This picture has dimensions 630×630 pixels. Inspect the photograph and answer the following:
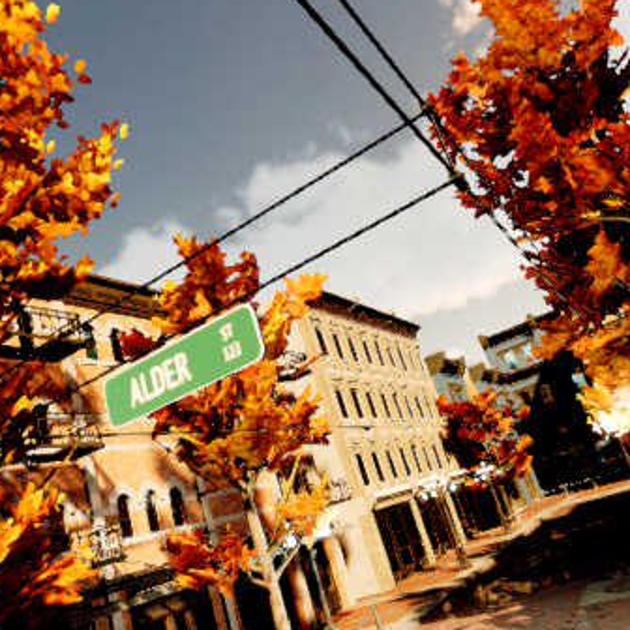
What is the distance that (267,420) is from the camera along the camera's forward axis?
12.7 meters

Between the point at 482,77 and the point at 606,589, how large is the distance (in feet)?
38.3

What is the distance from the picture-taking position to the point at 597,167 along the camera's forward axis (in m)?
9.19

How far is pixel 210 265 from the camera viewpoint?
1479 cm

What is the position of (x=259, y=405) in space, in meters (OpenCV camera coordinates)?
(-1.17, 1.93, 12.43)

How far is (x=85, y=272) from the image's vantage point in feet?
33.6

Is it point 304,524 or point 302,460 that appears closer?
point 304,524

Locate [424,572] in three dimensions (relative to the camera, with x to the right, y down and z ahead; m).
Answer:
(4.69, 11.15, 25.51)

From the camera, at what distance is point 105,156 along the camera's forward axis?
29.4 ft

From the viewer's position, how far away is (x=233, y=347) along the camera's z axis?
15.3 feet

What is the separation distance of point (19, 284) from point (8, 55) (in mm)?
3595

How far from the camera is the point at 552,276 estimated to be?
12993mm

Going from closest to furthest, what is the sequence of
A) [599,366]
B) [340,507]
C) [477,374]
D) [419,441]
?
1. [599,366]
2. [340,507]
3. [419,441]
4. [477,374]

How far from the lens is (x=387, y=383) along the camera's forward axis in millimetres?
32260

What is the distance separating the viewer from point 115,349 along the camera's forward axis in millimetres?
18040

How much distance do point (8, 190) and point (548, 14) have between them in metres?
8.38

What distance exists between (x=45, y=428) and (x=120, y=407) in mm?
11106

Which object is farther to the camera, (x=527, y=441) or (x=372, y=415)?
(x=527, y=441)

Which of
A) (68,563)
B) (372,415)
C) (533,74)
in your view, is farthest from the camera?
(372,415)

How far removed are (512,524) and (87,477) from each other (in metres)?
27.3

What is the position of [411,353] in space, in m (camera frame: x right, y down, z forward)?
(6.16, 2.58, 38.61)

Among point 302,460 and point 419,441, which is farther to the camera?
point 419,441

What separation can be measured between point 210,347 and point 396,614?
54.0ft
